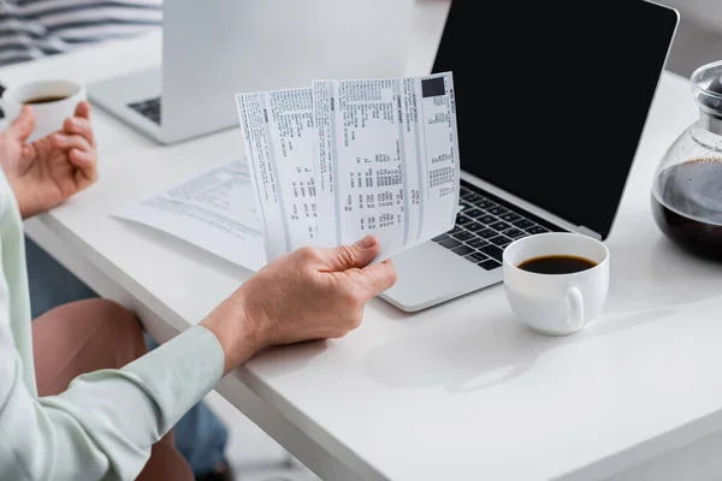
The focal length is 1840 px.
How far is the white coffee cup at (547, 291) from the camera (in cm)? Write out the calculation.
Opposite edges: (503, 282), (609, 282)
True size ≈ 8.8 cm
Size in pixels = 609 - 503 = 106 px
Depth = focal length × true size / size in pixels = 1840 × 8.8 / 106 = 152.8 cm
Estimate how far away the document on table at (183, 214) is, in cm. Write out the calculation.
Opposite edges: (112, 214), (257, 214)
True size ≈ 13.9 cm
Size in pixels = 257 - 112 = 145 px
Depth = focal length × true size / size in pixels = 1840 × 13.9 / 145 = 176.4 cm
